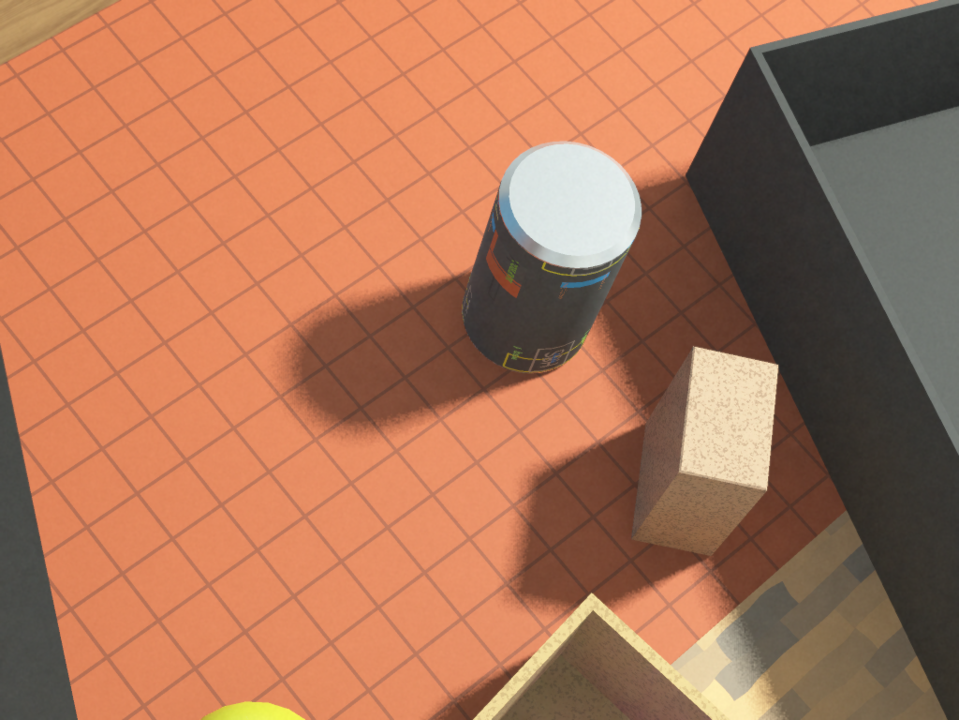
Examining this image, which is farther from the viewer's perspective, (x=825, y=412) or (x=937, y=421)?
(x=825, y=412)

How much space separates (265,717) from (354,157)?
321mm

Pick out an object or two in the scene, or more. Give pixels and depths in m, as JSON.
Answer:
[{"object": "box", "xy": [705, 452], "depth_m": 0.785}]

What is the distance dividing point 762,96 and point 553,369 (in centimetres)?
17.1

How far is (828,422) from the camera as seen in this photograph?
87.8 centimetres

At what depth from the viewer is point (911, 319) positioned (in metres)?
0.935

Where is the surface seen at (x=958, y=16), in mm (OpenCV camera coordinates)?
(243, -174, 893)

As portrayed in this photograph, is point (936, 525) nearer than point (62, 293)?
Yes

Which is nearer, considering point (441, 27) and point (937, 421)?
point (937, 421)

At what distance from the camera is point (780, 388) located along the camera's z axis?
2.986ft

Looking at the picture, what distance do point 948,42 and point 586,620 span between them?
1.212ft

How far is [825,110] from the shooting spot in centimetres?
93.6

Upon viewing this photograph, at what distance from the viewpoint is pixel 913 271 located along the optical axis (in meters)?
0.948

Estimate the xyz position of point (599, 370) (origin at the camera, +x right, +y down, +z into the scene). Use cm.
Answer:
(6.1, 0.5, 89.8)

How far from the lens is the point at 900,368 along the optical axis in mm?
798

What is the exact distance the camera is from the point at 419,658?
82.0 cm

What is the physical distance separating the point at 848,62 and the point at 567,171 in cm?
18.6

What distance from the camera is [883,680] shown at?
85.0 centimetres
